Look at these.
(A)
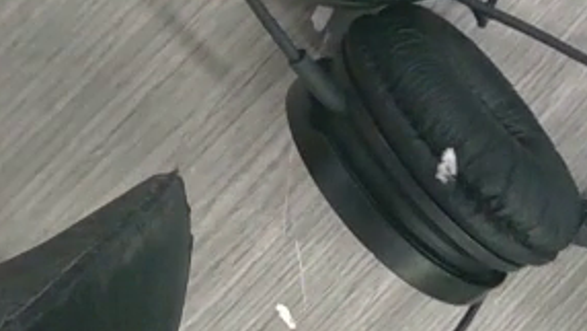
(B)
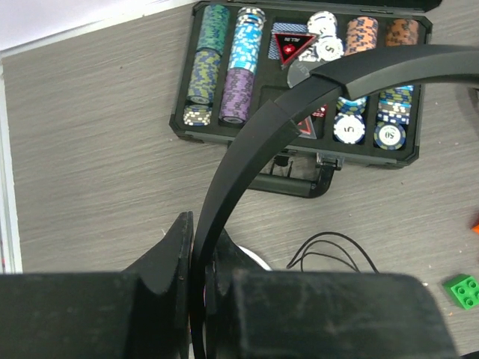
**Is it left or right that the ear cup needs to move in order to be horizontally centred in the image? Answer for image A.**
Left

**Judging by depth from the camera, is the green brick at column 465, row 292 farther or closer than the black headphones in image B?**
Farther

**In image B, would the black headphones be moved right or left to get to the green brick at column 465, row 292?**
Right

